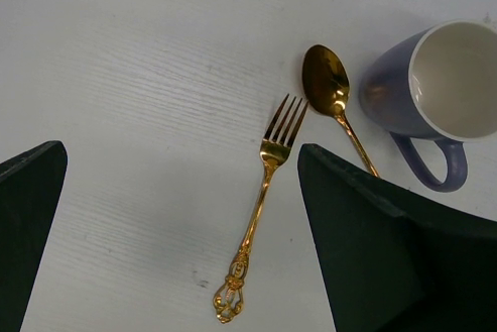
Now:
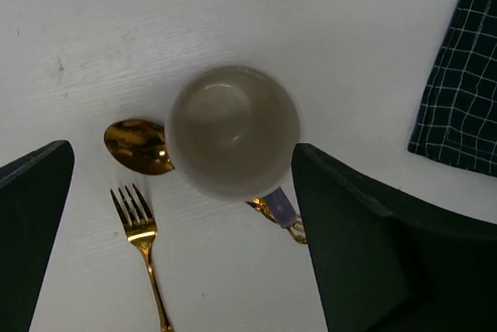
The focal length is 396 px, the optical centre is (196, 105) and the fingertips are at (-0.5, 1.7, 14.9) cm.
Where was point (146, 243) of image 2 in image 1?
[272, 164]
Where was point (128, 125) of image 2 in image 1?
[331, 54]
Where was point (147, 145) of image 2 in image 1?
[336, 78]
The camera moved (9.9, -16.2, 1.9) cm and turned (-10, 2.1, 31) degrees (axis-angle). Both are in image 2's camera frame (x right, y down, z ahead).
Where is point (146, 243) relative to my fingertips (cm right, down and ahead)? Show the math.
Match in image 1: (272, 164)
Lens distortion: small
With the camera's turn undone = (272, 164) rotated by (10, -2.1, -31) degrees = (259, 54)
Shift in y = 54 - 243 = -189 px
Pixels from centre = 54 - 105 = -51 px
Depth = (focal length * move down - pixels from centre * move ahead) / shift = (396 * (-16.2) - (-51) * 1.9) / (-189) = (-6415.2 - (-96.9)) / (-189) = -6318.3 / (-189) = 33.4 cm
Right of the camera = (x - centre x) * depth / focal length = (146 - 196) * 33.4 / 396 = -4.2 cm
Down from the camera = (y - centre y) * depth / focal length = (243 - 105) * 33.4 / 396 = 11.6 cm
From the fingertips = (right, down, depth) - fingertips = (-4.2, 11.6, 33.4) - (-0.5, 1.7, 14.9) = (-3.7, 9.9, 18.5) cm
Is that point where the fingertips would close? no
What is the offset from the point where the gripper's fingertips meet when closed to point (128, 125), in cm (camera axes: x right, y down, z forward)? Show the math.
Match in image 1: (331, 54)
Lens distortion: small
With the camera's turn undone = (331, 54) rotated by (10, -2.1, -31) degrees = (256, -77)
Shift in y = -77 - 125 = -202 px
Pixels from centre = -77 - 105 = -182 px
Depth = (focal length * move down - pixels from centre * move ahead) / shift = (396 * (-16.2) - (-182) * 1.9) / (-202) = (-6415.2 - (-345.8)) / (-202) = -6069.4 / (-202) = 30.0 cm
Right of the camera = (x - centre x) * depth / focal length = (128 - 196) * 30.0 / 396 = -5.2 cm
Down from the camera = (y - centre y) * depth / focal length = (125 - 105) * 30.0 / 396 = 1.5 cm
From the fingertips = (right, down, depth) - fingertips = (-5.2, 1.5, 30.0) - (-0.5, 1.7, 14.9) = (-4.7, -0.2, 15.1) cm
Is that point where the fingertips would close? no
